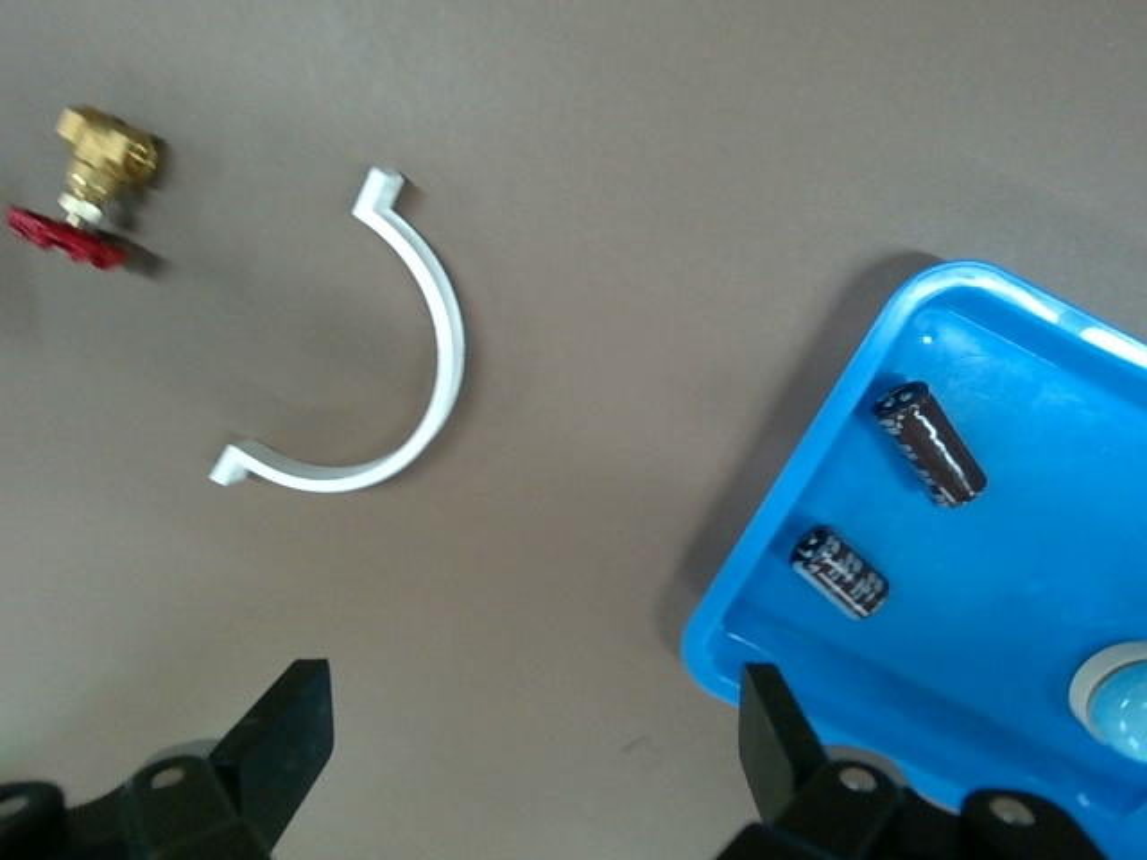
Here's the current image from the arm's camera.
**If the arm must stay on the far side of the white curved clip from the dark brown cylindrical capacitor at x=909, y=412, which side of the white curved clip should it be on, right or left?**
Left.

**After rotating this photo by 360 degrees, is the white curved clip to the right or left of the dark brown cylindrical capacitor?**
Left.

